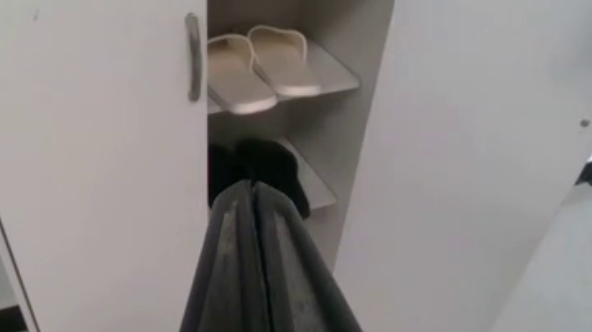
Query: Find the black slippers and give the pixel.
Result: [283, 168]
